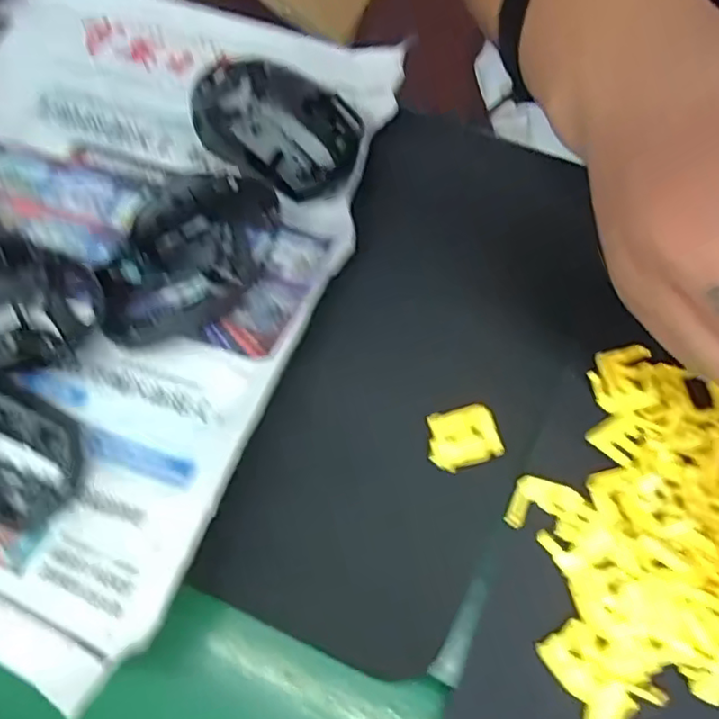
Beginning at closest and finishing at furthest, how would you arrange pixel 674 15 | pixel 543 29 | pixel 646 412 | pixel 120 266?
pixel 674 15
pixel 543 29
pixel 646 412
pixel 120 266

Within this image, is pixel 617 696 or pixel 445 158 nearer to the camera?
pixel 617 696

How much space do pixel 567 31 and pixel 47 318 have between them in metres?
0.29

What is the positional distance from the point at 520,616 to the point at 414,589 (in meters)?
0.05

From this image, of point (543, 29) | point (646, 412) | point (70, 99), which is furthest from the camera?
point (70, 99)

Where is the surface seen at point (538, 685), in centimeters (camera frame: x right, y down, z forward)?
(8.6, 15.7, 29.0)

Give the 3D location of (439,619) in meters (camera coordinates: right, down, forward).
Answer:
(0.041, 0.131, 0.305)

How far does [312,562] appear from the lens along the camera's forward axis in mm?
313

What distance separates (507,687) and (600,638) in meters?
0.05

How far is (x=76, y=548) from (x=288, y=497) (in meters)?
0.11

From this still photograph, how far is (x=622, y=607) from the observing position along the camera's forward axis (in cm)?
27.5

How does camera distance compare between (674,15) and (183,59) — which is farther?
(183,59)

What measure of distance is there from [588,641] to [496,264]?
0.20 m

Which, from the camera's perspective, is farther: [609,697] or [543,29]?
[609,697]

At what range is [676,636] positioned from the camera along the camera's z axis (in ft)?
0.88

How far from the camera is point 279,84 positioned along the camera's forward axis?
1.172ft

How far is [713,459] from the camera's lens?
289mm

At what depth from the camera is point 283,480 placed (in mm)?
317

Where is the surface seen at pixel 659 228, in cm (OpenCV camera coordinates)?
(8.1, -3.5, 16.6)

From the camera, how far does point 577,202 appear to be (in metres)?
0.37

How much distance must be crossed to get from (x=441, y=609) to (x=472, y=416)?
99 millimetres

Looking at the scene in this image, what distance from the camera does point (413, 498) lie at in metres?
0.33

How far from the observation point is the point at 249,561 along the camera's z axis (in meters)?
0.31
